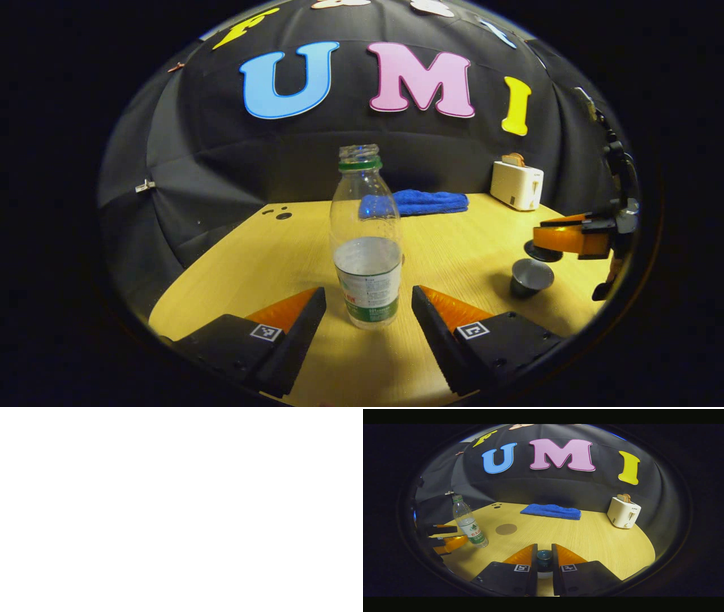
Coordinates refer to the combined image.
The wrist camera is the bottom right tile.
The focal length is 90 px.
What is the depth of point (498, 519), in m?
0.510
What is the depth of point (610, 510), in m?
0.529
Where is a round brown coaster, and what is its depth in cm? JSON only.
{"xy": [506, 529], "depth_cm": 41.4}
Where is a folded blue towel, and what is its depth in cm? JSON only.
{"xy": [551, 511], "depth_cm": 59.5}
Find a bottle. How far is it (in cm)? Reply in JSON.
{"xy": [470, 521], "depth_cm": 20.9}
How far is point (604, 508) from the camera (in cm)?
57.4
